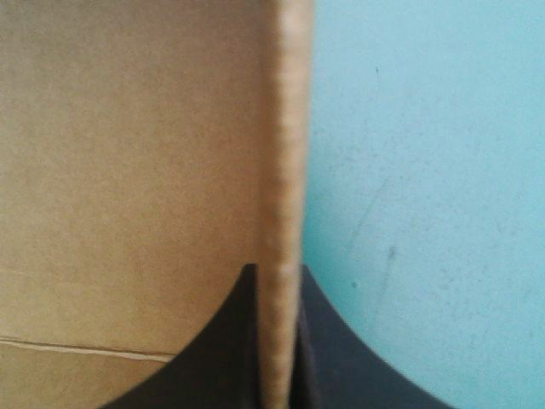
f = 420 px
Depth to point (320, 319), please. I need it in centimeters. Measured from the camera, point (320, 319) is 8.9 centimeters away.
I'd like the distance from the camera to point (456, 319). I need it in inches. Seen from the camera, point (456, 319) lies at a depth of 12.2 inches.
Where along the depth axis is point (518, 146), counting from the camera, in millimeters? In camera coordinates, point (518, 146) has a depth of 318 millimeters.
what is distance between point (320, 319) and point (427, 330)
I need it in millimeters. Point (427, 330) lies at a distance from point (320, 319) of about 258 millimeters.
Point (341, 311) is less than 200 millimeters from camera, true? No.
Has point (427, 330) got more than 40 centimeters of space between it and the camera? No.
